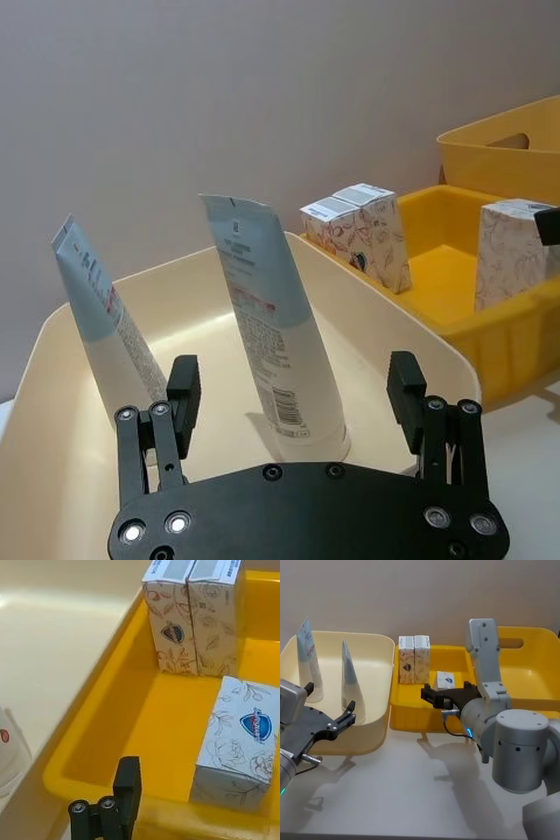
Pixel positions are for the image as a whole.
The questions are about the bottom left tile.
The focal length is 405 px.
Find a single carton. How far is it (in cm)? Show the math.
Location: (241, 740)
Edges: (227, 807), (249, 682)
Span in the image = sqrt((249 - 227)^2 + (807 - 682)^2) = 127 px
Real span ≈ 6.7 cm
Distance = focal length * real span / span in the image = 405 * 6.7 / 127 = 21.4 cm
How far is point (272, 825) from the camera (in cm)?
19.9
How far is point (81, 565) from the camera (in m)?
0.428
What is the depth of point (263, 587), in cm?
36.0
